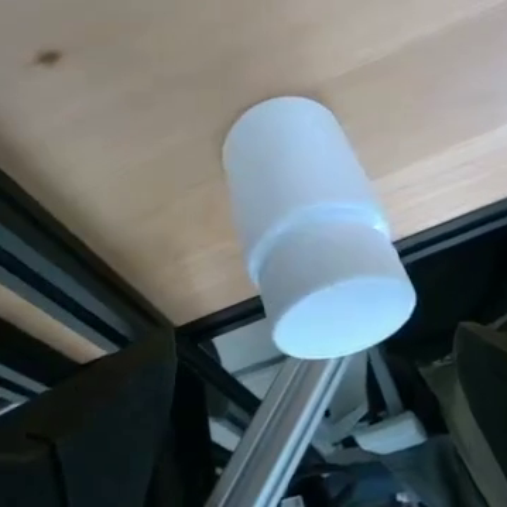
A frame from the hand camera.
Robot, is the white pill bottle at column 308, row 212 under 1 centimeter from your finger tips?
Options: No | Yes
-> No
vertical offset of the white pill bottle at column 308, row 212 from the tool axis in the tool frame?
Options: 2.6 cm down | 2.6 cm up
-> 2.6 cm up
